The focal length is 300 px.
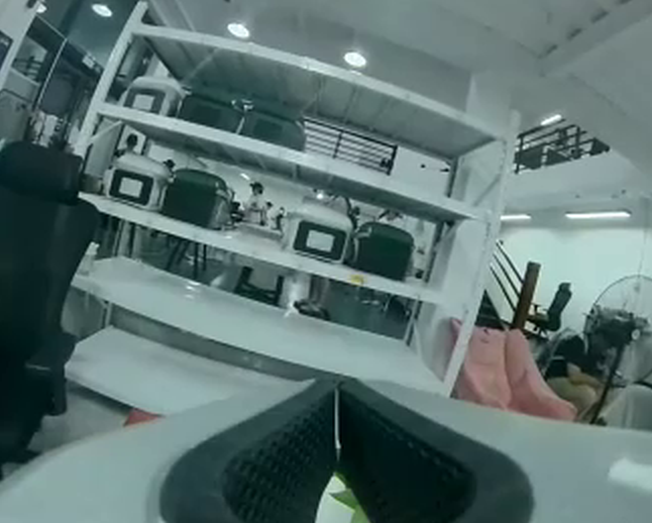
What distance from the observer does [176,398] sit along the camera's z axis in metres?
1.44

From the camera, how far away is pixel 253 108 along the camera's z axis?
4.243ft

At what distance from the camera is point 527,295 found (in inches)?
158.43

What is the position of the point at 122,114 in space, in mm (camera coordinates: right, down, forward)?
(-923, -641, 1129)

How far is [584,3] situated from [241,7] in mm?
6088

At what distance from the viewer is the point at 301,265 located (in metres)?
1.27

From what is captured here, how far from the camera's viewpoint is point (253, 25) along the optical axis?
210.99 inches

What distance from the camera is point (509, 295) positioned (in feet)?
15.66

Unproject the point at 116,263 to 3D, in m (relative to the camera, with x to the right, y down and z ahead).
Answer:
(-1.239, 0.032, 1.612)

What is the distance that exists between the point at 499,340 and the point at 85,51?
702.7 cm

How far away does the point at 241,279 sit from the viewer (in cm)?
327.3

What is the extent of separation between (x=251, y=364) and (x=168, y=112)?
62.12 inches

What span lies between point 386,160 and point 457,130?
6.54 metres

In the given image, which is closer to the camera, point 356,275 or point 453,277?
point 356,275

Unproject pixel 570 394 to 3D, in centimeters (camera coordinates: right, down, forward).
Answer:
(195.0, 112.6, 198.3)

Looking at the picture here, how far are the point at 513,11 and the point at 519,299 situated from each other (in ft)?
12.68

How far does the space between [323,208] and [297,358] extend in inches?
27.01

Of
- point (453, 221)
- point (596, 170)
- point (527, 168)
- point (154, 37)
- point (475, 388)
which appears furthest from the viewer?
point (527, 168)

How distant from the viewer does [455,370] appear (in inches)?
54.31

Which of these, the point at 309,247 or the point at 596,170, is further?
the point at 596,170

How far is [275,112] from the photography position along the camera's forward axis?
1296 millimetres

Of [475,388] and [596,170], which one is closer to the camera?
[475,388]

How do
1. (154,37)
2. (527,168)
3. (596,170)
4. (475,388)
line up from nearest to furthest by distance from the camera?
(154,37)
(475,388)
(596,170)
(527,168)
